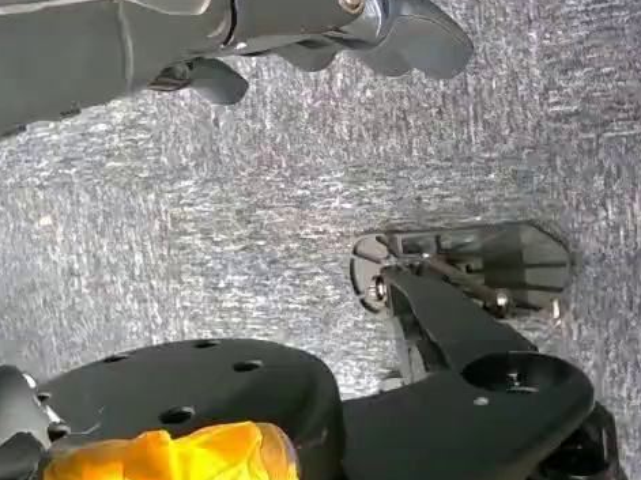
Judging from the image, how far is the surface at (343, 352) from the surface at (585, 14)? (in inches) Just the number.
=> 16.9
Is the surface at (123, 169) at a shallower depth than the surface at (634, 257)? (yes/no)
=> No.
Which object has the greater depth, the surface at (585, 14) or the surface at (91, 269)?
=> surface at (91, 269)
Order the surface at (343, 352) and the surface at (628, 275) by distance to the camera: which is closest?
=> surface at (628, 275)
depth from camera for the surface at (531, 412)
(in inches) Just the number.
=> 8.4
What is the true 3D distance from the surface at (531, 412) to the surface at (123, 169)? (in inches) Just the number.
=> 26.3
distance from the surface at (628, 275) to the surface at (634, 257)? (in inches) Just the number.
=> 0.7
